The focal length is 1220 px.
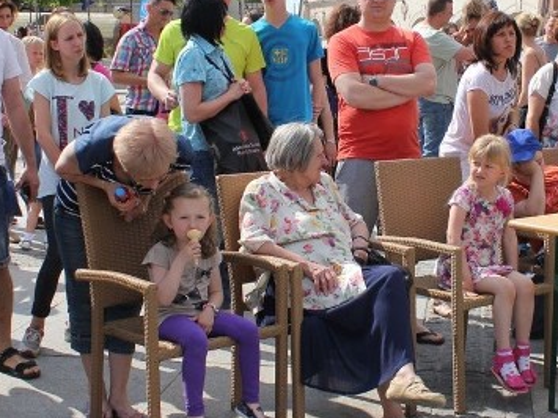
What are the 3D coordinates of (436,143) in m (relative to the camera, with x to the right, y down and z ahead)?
(1.18, -0.49, 9.06)

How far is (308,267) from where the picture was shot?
5.05m

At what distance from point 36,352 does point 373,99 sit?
2152mm

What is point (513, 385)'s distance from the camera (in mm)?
5411

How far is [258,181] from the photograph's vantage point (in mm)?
5332

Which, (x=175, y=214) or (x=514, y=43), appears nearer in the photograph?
(x=175, y=214)

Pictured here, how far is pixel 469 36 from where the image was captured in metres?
9.36

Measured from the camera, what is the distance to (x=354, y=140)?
656 centimetres

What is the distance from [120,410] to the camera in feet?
16.9

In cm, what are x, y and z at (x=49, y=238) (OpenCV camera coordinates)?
(-113, 14, 611)

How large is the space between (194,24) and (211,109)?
44 cm

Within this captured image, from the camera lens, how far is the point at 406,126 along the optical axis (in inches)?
258

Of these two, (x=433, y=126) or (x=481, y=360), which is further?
(x=433, y=126)

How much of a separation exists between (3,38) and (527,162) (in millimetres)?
2642

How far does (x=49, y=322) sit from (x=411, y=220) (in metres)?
2.31

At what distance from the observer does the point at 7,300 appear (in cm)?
592

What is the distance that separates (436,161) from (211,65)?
123 cm

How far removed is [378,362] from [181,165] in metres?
1.15

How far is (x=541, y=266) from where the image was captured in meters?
6.00

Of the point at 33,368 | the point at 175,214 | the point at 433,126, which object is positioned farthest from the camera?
the point at 433,126

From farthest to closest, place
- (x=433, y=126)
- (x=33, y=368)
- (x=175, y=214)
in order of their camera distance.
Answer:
1. (x=433, y=126)
2. (x=33, y=368)
3. (x=175, y=214)

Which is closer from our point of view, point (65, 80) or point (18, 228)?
point (65, 80)

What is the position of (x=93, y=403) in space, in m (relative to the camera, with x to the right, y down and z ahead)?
(-0.74, 0.78, 4.97)
